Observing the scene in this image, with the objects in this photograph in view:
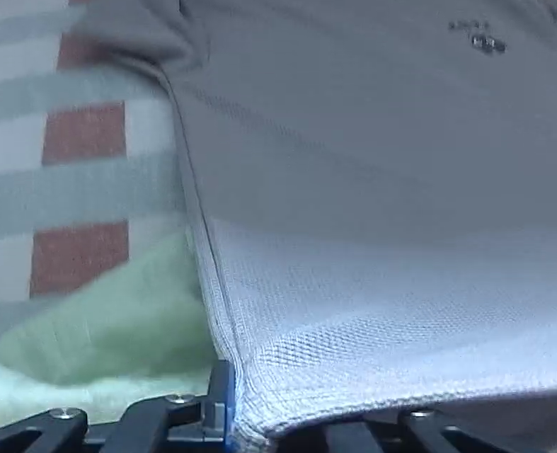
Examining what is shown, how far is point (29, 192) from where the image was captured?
37.0cm

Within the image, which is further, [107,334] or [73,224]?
[73,224]

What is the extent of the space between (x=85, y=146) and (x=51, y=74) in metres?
0.118

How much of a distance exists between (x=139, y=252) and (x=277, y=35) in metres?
0.281

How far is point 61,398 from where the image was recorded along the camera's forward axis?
0.218 metres

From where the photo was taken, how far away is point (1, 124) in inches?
16.28

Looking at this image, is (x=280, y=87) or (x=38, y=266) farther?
(x=280, y=87)

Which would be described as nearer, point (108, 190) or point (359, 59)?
point (108, 190)

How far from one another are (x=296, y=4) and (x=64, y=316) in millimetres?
426

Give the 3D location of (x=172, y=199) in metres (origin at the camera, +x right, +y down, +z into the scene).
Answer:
(-0.076, -0.020, 0.377)

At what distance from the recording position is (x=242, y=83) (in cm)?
44.9

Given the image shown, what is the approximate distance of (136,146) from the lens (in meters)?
0.408

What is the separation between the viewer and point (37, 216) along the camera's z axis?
357 mm

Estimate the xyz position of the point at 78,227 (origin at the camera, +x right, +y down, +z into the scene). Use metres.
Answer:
(-0.140, 0.000, 0.354)

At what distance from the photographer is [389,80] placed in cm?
46.4

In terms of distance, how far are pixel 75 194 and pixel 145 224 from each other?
63 mm

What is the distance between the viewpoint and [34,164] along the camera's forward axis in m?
0.388

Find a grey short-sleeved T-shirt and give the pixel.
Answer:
(407, 153)
